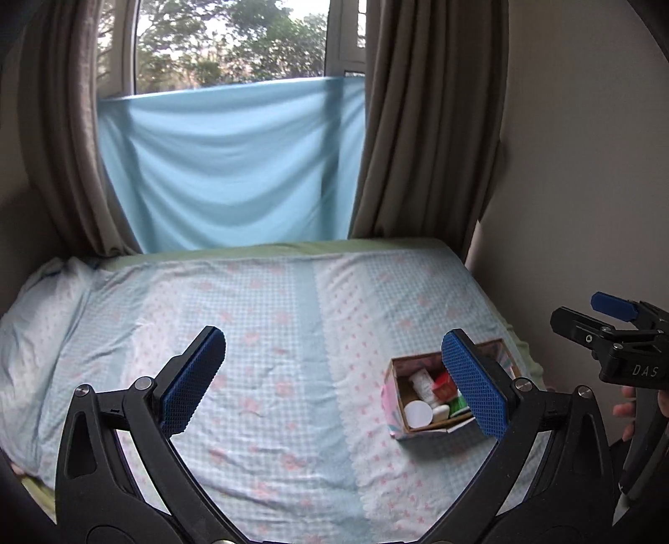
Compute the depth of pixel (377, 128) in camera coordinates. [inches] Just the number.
31.9
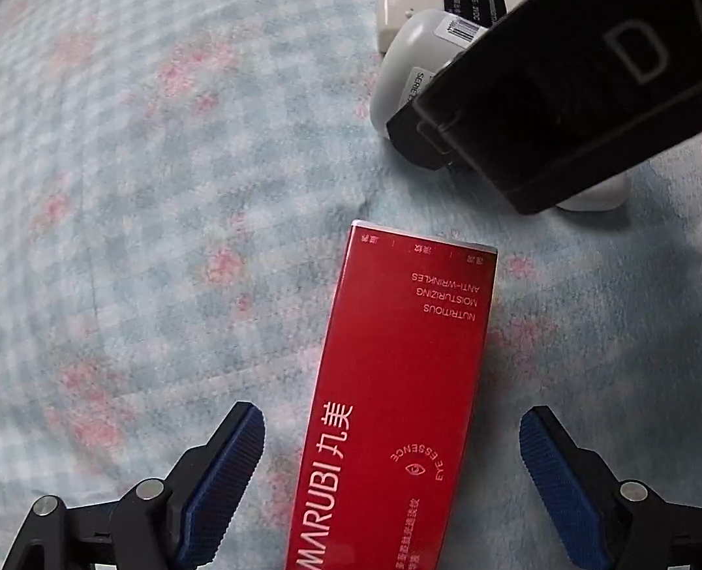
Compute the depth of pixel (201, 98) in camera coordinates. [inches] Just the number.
6.1
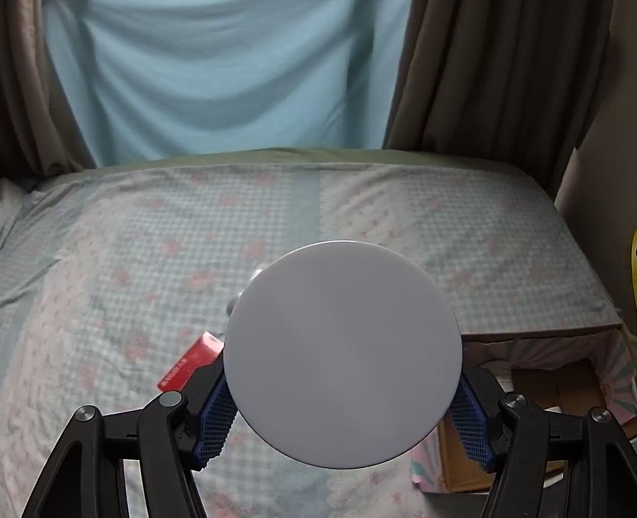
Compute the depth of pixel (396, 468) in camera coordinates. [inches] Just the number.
12.2
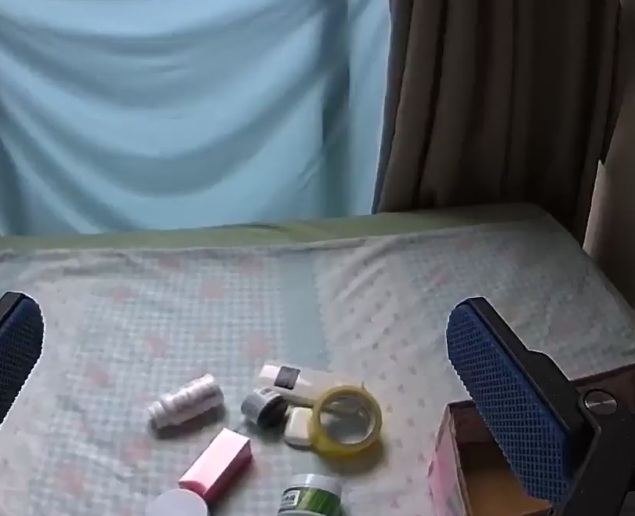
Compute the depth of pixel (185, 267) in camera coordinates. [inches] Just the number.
36.5
